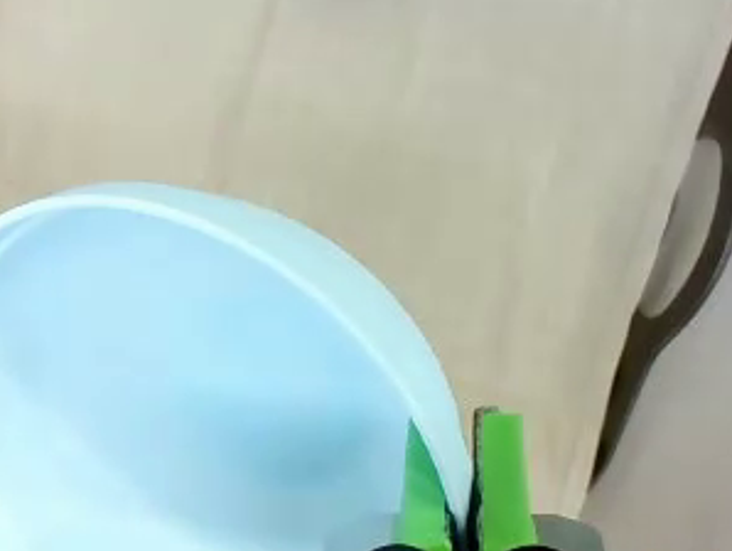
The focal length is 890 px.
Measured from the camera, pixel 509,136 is 0.392 m away.
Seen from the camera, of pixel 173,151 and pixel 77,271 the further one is pixel 173,151.
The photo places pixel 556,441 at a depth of 0.402 m.
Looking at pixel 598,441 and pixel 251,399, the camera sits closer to pixel 251,399.
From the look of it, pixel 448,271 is 0.407 m from the camera.
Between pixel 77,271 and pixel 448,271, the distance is 0.270 m.
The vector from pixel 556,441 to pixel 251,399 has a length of 0.267 m.
